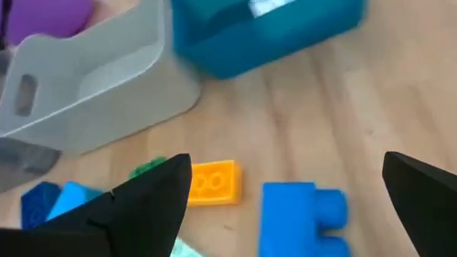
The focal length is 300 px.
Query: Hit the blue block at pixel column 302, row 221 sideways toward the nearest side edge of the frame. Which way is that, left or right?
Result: Right
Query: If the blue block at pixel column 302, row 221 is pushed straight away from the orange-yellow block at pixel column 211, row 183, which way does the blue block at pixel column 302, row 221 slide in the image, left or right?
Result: Right
